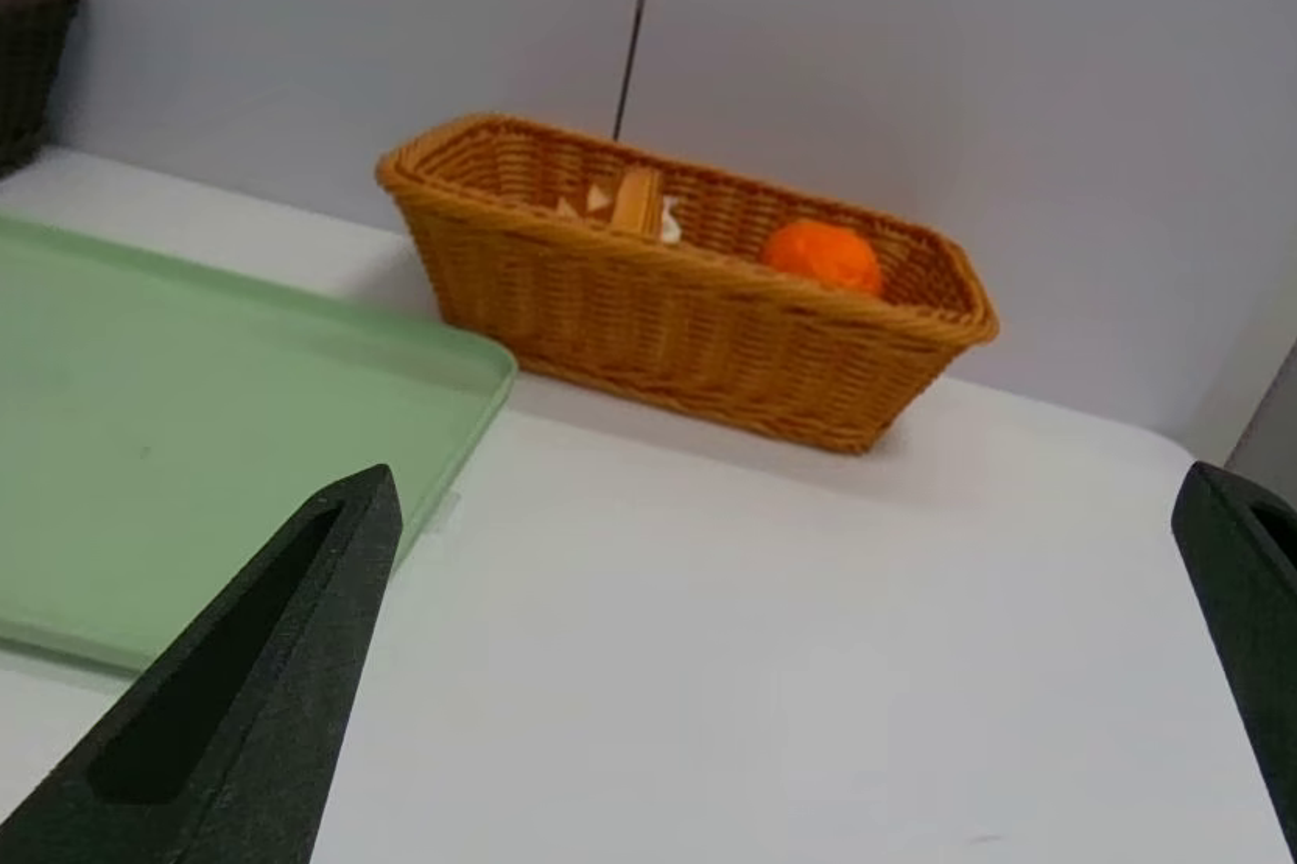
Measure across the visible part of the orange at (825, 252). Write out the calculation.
Physical span ≈ 5.9 cm
Edges: (771, 237), (880, 269)
Span in pixels = √((880 − 771)² + (269 − 237)²) = 114 px
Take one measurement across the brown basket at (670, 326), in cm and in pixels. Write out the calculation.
Physical span ≈ 25.2 cm
Edges: (403, 211), (953, 359)
Span in pixels = √((953 − 403)² + (359 − 211)²) = 570 px
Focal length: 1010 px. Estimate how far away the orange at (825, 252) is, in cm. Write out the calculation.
Distance = focal length × physical span / span in pixels = 1010 × 5.9 / 114 = 52.3 cm
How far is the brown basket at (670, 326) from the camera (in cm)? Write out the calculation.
Distance = focal length × physical span / span in pixels = 1010 × 25.2 / 570 = 44.7 cm
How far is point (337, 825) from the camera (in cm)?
25.1
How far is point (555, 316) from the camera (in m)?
0.475
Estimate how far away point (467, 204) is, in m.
0.426
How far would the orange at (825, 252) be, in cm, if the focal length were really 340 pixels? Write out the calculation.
Distance = focal length × physical span / span in pixels = 340 × 5.9 / 114 = 17.6 cm
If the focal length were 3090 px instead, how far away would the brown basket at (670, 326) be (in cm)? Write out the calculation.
Distance = focal length × physical span / span in pixels = 3090 × 25.2 / 570 = 136.6 cm
